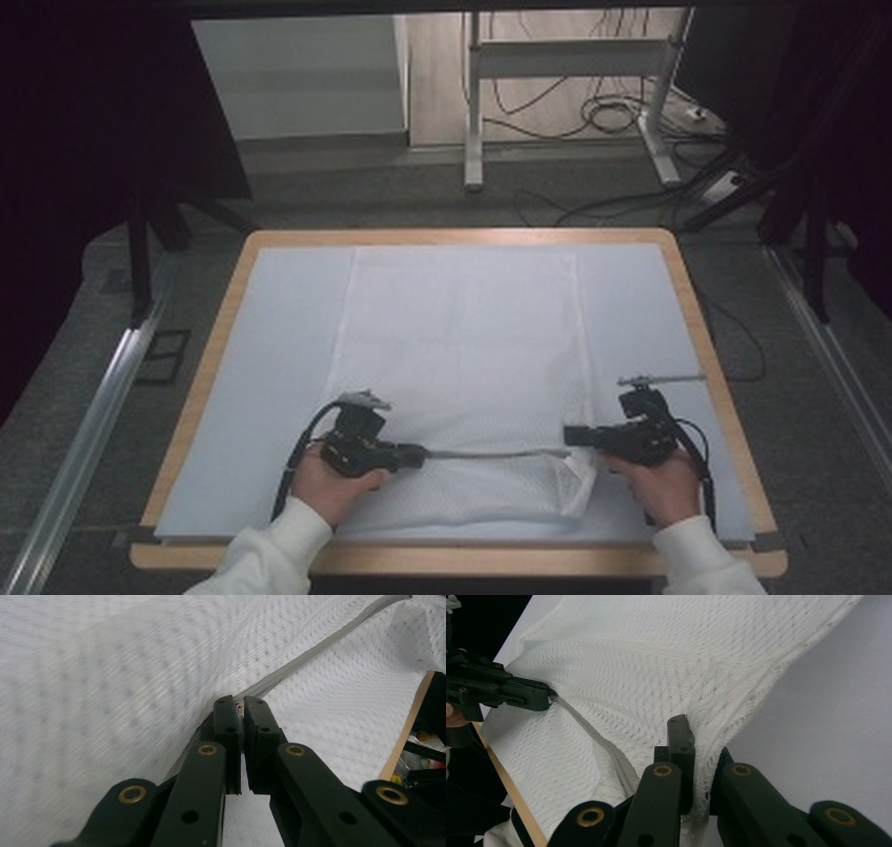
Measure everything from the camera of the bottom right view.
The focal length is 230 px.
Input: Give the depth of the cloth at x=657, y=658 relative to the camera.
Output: Close to 169 millimeters.
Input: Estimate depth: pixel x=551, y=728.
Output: Its depth is about 229 millimeters.
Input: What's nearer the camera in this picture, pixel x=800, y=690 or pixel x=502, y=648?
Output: The nearer one is pixel x=800, y=690.
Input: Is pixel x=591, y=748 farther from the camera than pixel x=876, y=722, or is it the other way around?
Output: Pixel x=591, y=748, I'd say.
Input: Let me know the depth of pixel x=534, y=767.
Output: Roughly 219 millimeters.
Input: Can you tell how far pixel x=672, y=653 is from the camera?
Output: 165 millimeters, roughly.
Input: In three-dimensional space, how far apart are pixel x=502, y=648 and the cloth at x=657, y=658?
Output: Looks like 391 millimeters.
